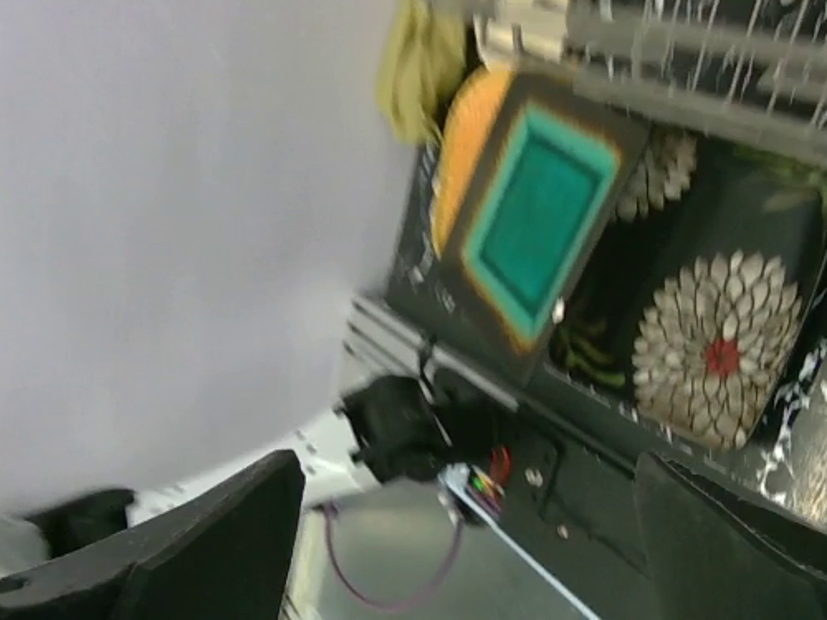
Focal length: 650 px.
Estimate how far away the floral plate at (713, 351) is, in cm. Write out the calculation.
Physical span ≈ 19.0 cm
Edges: (643, 414), (758, 152)
Span in the image = √((758 - 643)² + (414 - 152)²) = 286 px
Distance = focal length × physical span / span in the image = 650 × 19.0 / 286 = 43.2 cm
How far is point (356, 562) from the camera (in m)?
0.85
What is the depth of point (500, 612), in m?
0.63
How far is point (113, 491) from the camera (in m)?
0.54
